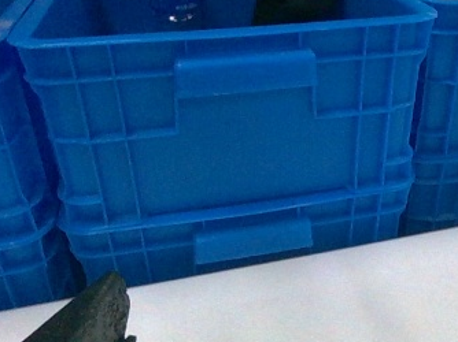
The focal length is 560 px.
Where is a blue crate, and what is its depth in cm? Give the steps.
Position in the image: (232, 112)
Opposite edges: (38, 95), (426, 39)
Size in pixels = sqrt((426 - 38)^2 + (95 - 39)^2) = 392 px
Actual size ≈ 29.1 cm
Distance = focal length * actual size / size in pixels = 560 * 29.1 / 392 = 41.6 cm
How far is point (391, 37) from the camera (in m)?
0.43
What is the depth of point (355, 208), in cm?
50.6
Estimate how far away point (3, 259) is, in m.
0.43
